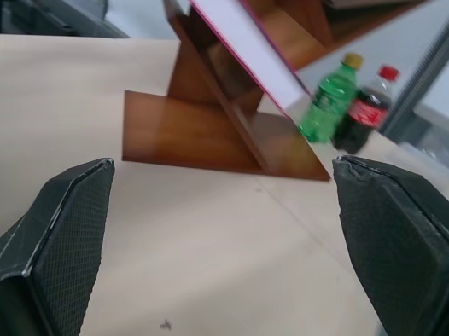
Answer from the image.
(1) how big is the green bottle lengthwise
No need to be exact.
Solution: 16cm.
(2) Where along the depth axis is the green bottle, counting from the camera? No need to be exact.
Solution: 53cm.
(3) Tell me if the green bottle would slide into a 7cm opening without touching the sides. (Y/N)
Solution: Y.
